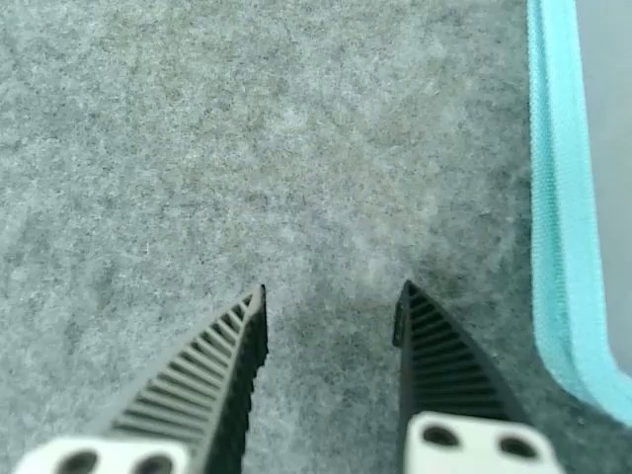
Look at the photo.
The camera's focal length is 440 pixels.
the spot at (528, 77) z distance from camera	0.163 m
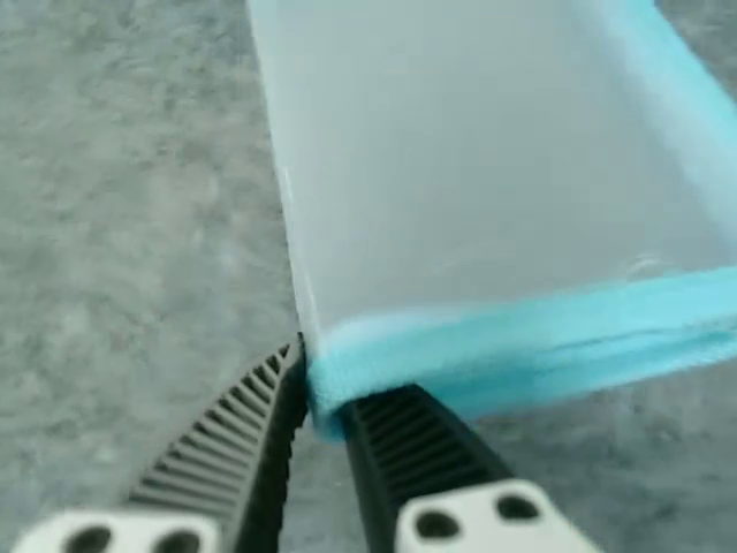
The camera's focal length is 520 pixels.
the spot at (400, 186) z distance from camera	0.171 m
